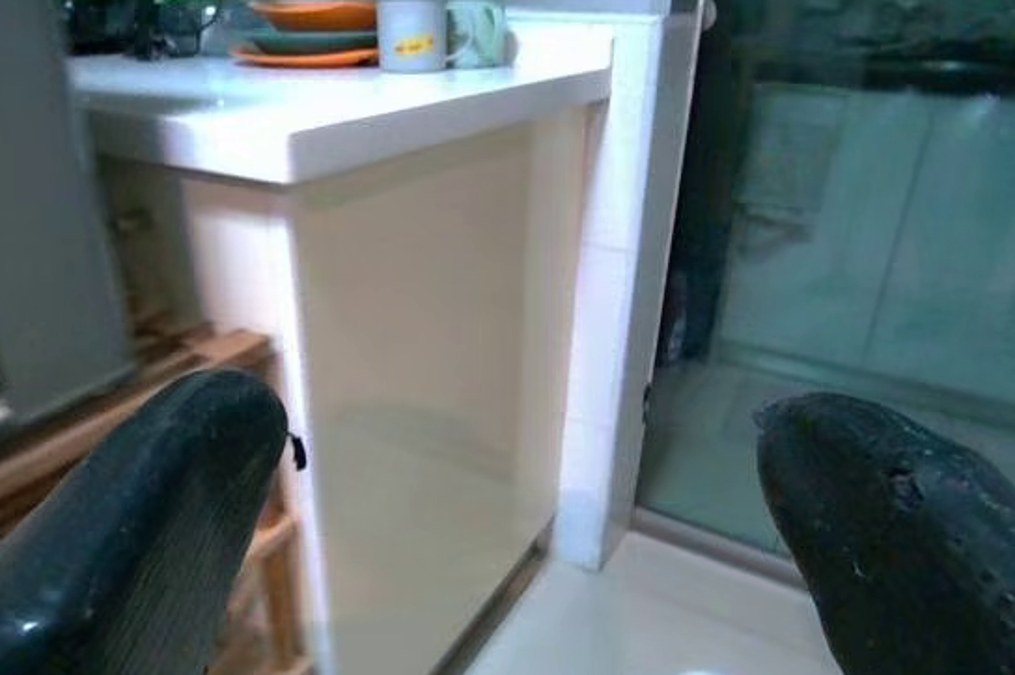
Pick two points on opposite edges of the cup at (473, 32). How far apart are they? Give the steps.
True size: about 6.7 cm
Edge pixels: (449, 33), (507, 31)
Apparent size = sqrt((507 - 449)^2 + (33 - 31)^2) = 58 px
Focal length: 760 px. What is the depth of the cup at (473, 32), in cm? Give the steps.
Distance from the camera = focal length * true size / apparent size = 760 * 6.7 / 58 = 87.8 cm
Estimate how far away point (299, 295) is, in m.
0.58
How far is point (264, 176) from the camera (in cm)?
52.7
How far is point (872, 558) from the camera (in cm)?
7.6
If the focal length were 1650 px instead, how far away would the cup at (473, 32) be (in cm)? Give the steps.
Distance from the camera = focal length * true size / apparent size = 1650 * 6.7 / 58 = 190.6 cm
